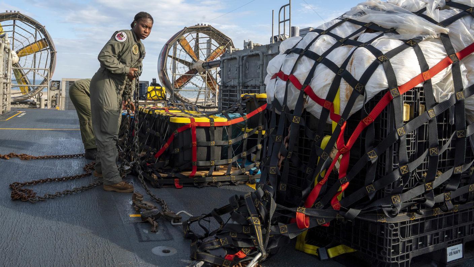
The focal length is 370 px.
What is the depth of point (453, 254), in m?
2.797
